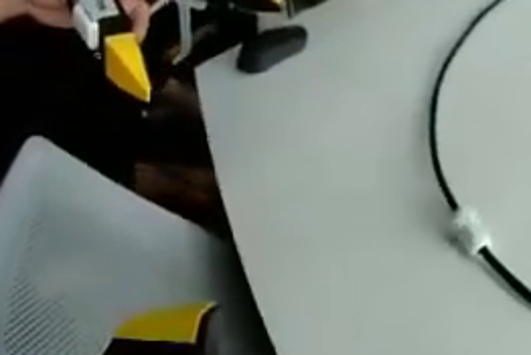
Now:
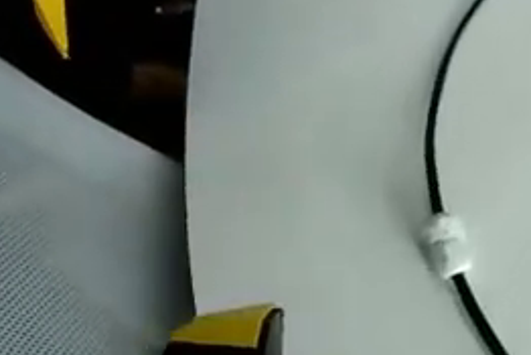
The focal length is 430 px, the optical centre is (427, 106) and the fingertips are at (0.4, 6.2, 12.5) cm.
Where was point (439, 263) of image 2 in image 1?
[466, 243]
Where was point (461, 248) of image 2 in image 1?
[478, 229]
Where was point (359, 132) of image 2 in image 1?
[378, 170]
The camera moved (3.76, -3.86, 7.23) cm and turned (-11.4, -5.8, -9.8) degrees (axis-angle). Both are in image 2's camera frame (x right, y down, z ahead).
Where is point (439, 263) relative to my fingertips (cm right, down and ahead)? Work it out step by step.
Same point in image 1: (466, 243)
Lens distortion: small
Corrected for the turn = (466, 243) rotated by (11.4, 5.8, 9.8) degrees = (492, 163)
Disparity in y = 163 - 263 = -100 px
Pixels from centre = 163 - 106 = 57 px
Depth = (focal length * move down - pixels from centre * move ahead) / disparity = (430 * (-3.86) - 57 * 7.23) / (-100) = (-1659.8 - 412.11) / (-100) = -2071.91 / (-100) = 20.7 cm
Right of the camera ~ 0.6 cm
Down from the camera ~ 7.9 cm
Offset = (right, down, depth) - fingertips = (0.6, 7.9, 20.7) - (0.4, 6.2, 12.5) = (0.2, 1.7, 8.2) cm
Would closing now pinch that exact spot? no
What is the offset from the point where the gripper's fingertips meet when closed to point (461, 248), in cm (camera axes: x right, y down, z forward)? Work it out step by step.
Same point in image 1: (478, 229)
Lens distortion: small
Corrected for the turn = (478, 229) rotated by (11.4, 5.8, 9.8) degrees = (506, 152)
Disparity in y = 152 - 248 = -96 px
Pixels from centre = 152 - 106 = 46 px
Depth = (focal length * move down - pixels from centre * move ahead) / disparity = (430 * (-3.86) - 46 * 7.23) / (-96) = (-1659.8 - 332.58) / (-96) = -1992.38 / (-96) = 20.8 cm
Right of the camera ~ 1.7 cm
Down from the camera ~ 7.1 cm
Offset = (right, down, depth) - fingertips = (1.7, 7.1, 20.8) - (0.4, 6.2, 12.5) = (1.3, 0.9, 8.3) cm
Would closing now pinch that exact spot? no
